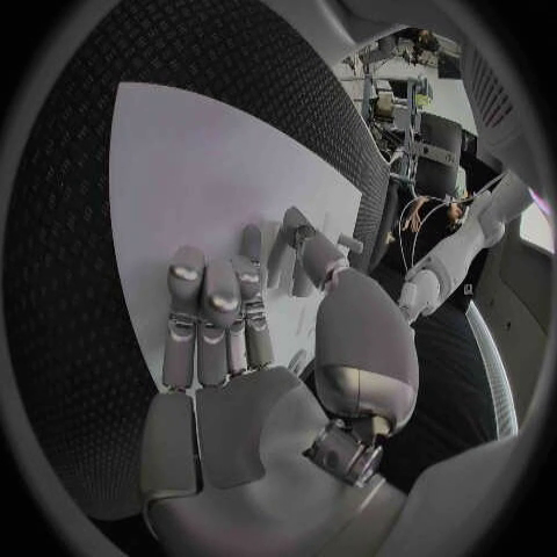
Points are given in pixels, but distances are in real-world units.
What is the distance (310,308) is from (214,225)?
219 millimetres

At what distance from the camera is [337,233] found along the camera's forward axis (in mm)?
261

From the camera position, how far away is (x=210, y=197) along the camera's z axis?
9.8cm

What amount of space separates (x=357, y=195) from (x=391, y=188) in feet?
3.910

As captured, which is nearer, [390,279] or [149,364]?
[149,364]

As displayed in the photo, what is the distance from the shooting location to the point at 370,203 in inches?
15.54

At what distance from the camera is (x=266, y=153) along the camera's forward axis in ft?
0.378

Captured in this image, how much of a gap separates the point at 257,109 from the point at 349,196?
229 millimetres

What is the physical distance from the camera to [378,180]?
40.3 centimetres

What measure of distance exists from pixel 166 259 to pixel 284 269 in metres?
0.122

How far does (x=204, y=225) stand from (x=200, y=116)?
6.0 centimetres

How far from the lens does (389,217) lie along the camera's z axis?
3.686ft

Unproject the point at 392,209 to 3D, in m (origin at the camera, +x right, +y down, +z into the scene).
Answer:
(1.059, -0.494, 1.110)

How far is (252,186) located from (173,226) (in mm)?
66

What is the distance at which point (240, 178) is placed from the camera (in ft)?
0.354

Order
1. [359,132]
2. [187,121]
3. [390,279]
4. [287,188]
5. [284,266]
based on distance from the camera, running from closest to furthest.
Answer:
[187,121] < [287,188] < [284,266] < [359,132] < [390,279]

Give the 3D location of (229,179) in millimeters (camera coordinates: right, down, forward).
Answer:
(-33, -58, 102)

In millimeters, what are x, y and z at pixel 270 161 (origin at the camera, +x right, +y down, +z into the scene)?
(-3, -81, 121)

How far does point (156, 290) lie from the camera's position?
8.9 centimetres

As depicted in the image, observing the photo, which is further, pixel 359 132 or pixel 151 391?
pixel 359 132

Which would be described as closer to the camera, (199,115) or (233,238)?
(199,115)

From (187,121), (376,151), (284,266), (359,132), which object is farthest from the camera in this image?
(376,151)

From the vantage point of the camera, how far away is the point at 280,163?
0.128 meters
